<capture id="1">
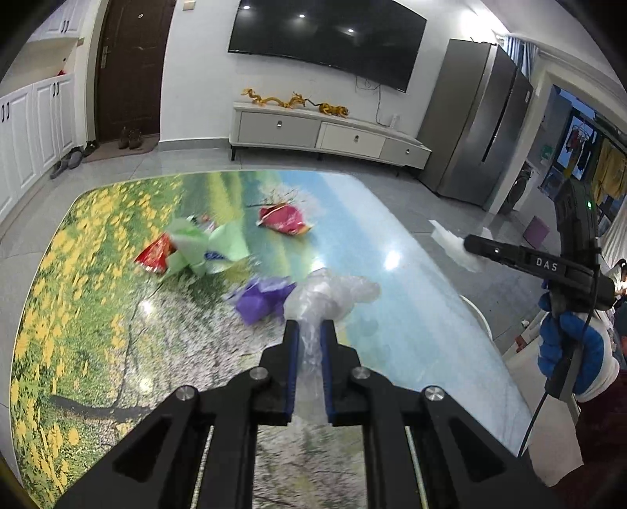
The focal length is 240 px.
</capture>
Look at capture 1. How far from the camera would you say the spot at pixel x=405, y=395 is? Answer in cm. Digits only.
6.8
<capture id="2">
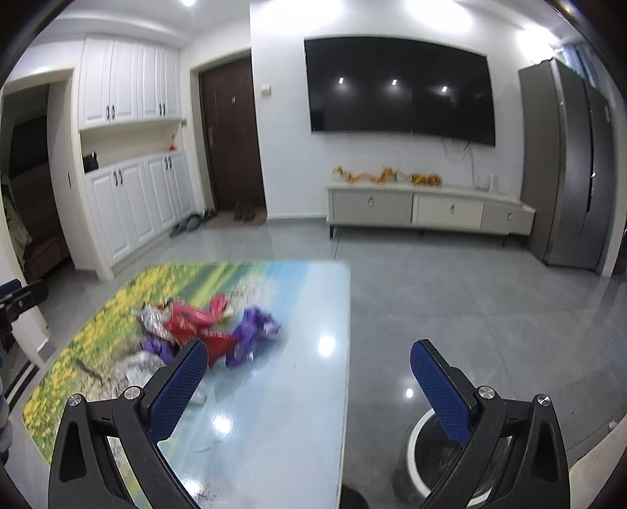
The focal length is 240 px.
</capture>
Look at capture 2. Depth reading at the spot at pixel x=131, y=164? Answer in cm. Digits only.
163.6
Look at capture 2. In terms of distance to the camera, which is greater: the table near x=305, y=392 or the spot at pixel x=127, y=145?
spot at pixel x=127, y=145
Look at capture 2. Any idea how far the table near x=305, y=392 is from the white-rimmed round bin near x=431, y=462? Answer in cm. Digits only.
46.4
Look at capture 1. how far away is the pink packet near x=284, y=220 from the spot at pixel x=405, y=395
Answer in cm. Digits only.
25.9
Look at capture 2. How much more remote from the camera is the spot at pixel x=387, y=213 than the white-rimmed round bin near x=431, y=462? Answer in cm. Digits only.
129.5
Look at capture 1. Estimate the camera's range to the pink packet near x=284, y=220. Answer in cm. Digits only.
29.8
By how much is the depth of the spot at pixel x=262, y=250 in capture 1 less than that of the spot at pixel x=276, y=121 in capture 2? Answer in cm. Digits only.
145.7
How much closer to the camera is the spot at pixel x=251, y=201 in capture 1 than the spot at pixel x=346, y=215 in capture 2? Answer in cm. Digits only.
140.6
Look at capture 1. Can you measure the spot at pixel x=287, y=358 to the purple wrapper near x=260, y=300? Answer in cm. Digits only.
11.5
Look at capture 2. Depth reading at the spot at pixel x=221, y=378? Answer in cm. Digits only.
27.6
